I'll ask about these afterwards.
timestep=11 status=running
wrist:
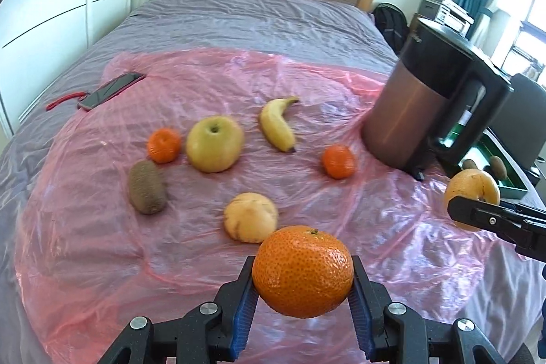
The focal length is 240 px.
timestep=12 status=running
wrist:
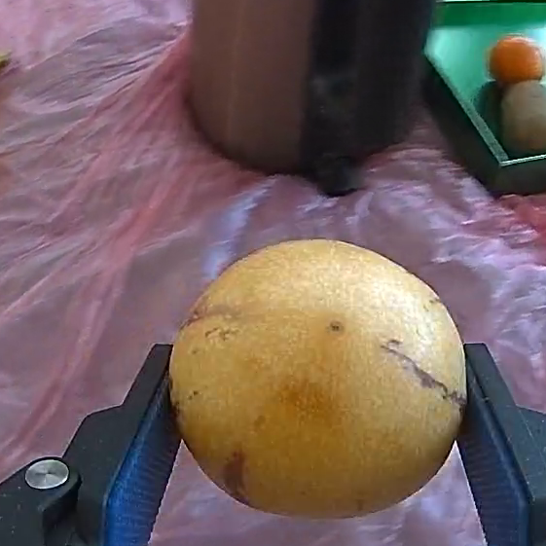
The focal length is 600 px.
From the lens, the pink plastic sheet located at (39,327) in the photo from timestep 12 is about 25.7 centimeters away.
